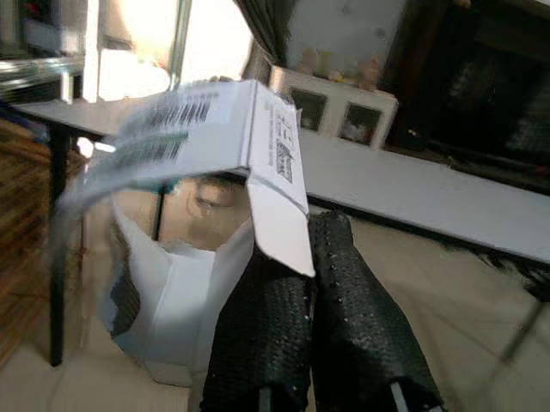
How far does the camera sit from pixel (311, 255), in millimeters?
Looks like 73 millimeters.
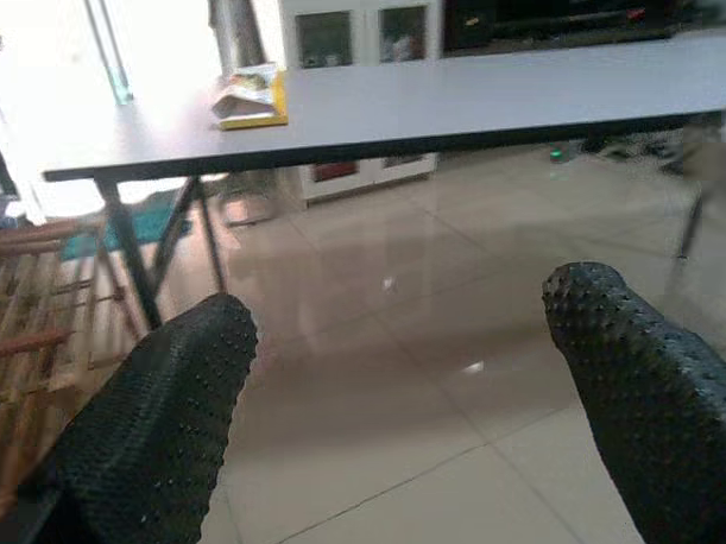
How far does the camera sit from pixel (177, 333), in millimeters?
Looks like 77 millimeters.
